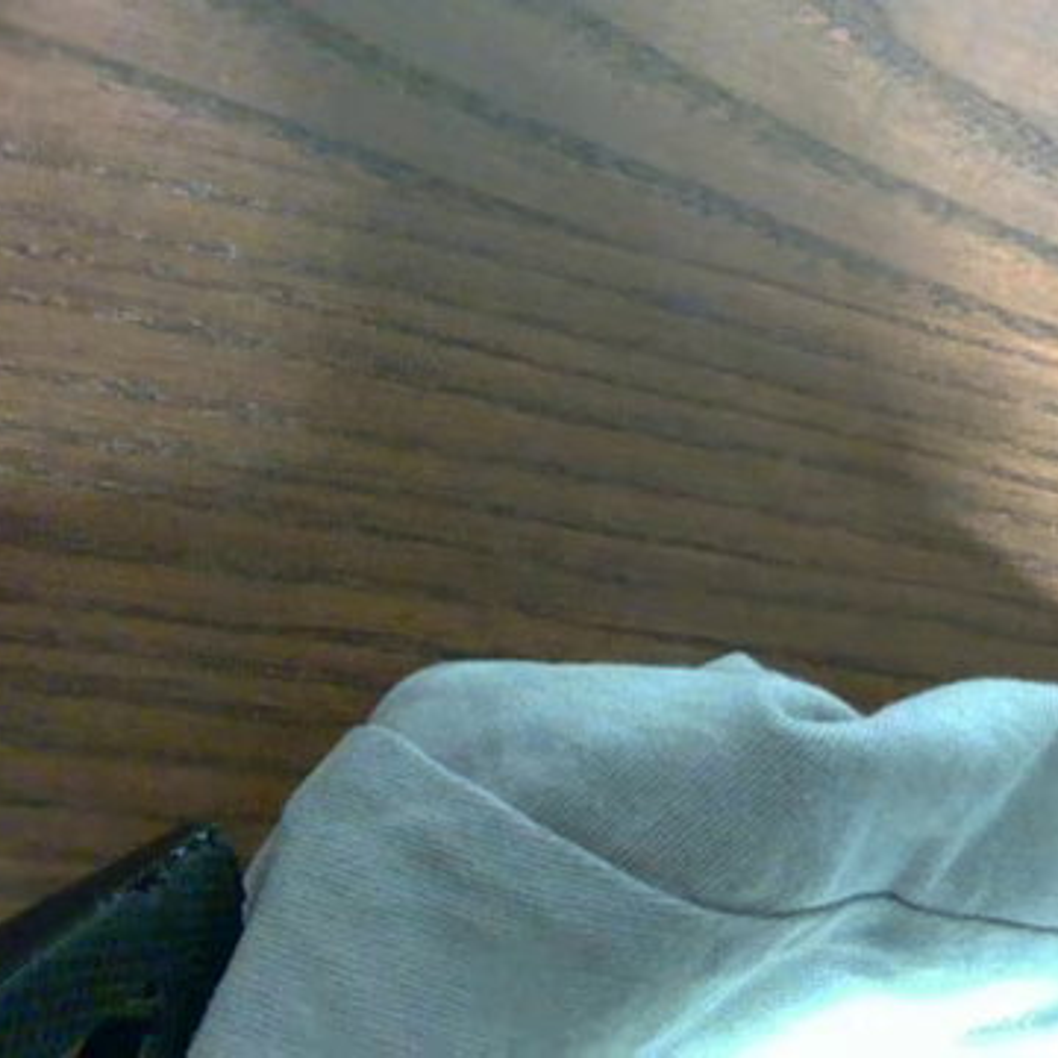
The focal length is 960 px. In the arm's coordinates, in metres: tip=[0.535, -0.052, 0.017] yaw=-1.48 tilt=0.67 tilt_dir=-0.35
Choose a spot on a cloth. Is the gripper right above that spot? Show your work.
Cloth: pixel (609, 856)
Where the gripper would land: (630, 851)
Offset right in the image: about -0.003 m
Offset up in the image: about 0.000 m
Image right, in the arm's axes = (cos(yaw), sin(yaw)) = (cos(-1.48), sin(-1.48)) = (0.091, -0.996)
Image up, in the arm's axes = (-sin(yaw), cos(yaw)) = (0.996, 0.091)
Move = offset right * image right + offset up * image up = -0.003 * (0.091, -0.996) + 0.000 * (0.996, 0.091) = (0.000, 0.003) m
Target = tip + move = (0.535, -0.052) + (0.000, 0.003) = (0.535, -0.049) m
Distance to move = sqrt(0.000^2 + 0.003^2) = 0.003 m
Lined up (within 0.02 m)? 0.003 < 0.02, so yes
